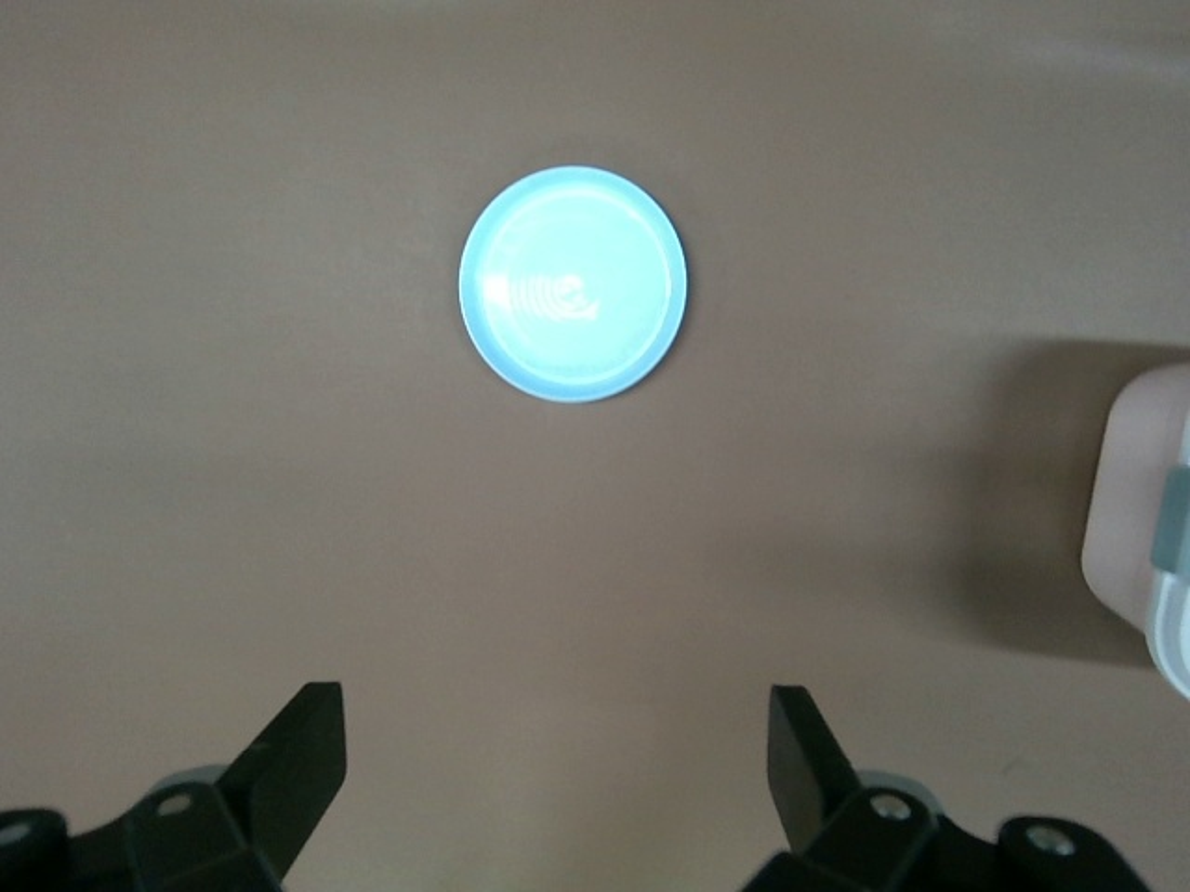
In this image, is the blue plate narrower than 40 cm?
A. Yes
B. No

A

